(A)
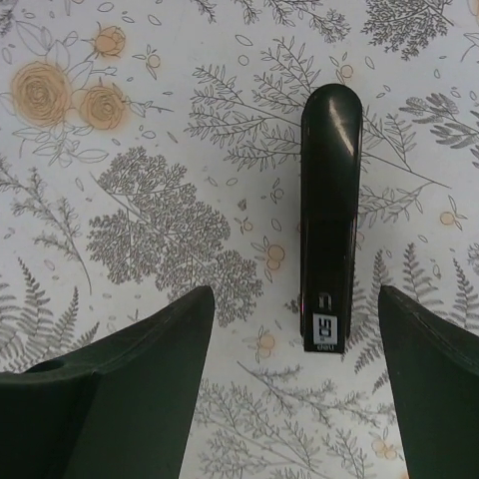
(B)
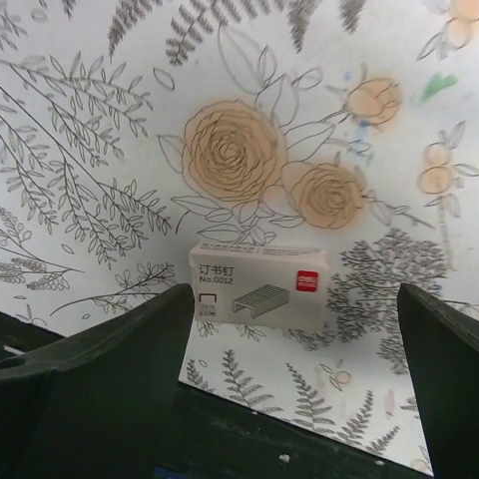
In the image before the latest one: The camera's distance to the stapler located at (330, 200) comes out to 19.2 cm.
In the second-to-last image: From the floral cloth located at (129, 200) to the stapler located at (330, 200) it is 13.8 cm.
